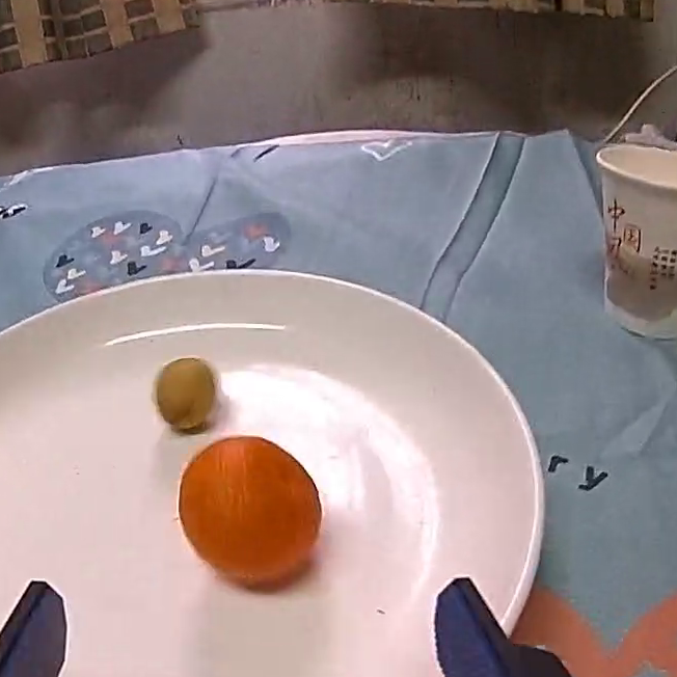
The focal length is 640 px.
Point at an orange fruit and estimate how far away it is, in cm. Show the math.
Pixel: (251, 511)
Endpoints: (203, 561), (300, 464)
Size in pixels = √((300 − 203)² + (561 − 464)²) = 137 px
Actual size ≈ 4.1 cm
Distance from the camera = focal length × actual size ÷ size in pixels = 640 × 4.1 ÷ 137 = 19.2 cm
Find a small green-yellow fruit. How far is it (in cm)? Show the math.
Pixel: (184, 393)
Endpoints: (185, 357), (185, 434)
Size in pixels = 434 − 357 = 77 px
Actual size ≈ 3.1 cm
Distance from the camera = focal length × actual size ÷ size in pixels = 640 × 3.1 ÷ 77 = 25.8 cm
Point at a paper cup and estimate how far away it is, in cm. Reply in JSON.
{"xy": [658, 241], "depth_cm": 24.0}
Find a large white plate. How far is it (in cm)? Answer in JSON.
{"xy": [15, 496], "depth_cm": 24.8}
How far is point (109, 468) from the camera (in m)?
0.253
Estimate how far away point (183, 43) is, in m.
0.887
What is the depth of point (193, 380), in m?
0.249
